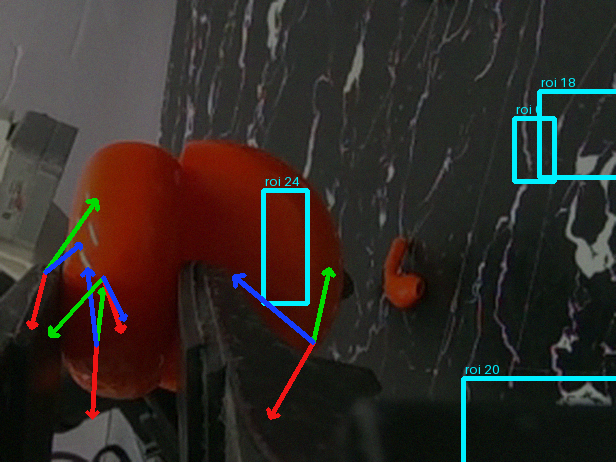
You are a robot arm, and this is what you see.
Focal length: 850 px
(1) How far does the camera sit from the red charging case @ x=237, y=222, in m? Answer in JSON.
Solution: {"estimate_m": 0.149}
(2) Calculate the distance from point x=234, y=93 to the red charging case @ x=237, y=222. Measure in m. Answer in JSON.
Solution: {"estimate_m": 0.474}
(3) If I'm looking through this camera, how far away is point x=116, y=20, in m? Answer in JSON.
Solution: {"estimate_m": 0.780}
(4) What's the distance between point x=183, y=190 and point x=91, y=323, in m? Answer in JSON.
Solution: {"estimate_m": 0.029}
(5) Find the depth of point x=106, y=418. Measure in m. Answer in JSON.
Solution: {"estimate_m": 0.897}
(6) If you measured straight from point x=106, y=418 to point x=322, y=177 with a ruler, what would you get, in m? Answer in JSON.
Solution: {"estimate_m": 0.533}
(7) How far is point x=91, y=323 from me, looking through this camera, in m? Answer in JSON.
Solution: {"estimate_m": 0.134}
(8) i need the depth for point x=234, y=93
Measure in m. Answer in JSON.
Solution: {"estimate_m": 0.611}
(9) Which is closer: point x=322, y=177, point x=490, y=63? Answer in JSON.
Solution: {"estimate": "point x=490, y=63"}
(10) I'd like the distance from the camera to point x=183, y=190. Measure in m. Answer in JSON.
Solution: {"estimate_m": 0.147}
